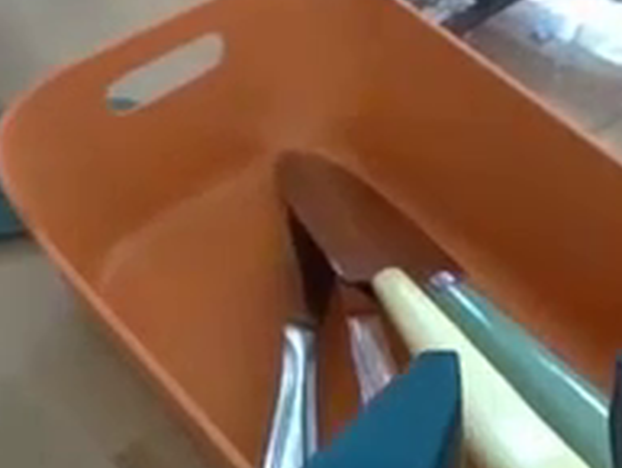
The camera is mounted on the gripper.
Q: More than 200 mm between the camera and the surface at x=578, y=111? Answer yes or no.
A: yes
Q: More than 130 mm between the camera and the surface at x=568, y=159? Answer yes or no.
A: yes
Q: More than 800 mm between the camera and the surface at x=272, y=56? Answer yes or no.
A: no
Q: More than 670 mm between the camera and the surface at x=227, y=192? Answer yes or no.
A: no
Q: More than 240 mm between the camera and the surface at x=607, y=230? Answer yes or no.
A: yes
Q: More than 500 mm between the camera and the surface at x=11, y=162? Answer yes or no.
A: no
